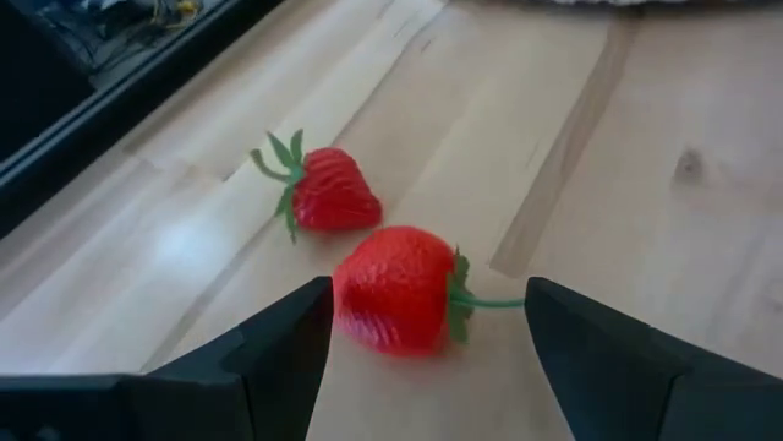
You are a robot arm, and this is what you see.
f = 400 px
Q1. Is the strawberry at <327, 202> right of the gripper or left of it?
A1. left

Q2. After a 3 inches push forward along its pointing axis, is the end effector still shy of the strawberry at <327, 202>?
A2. no

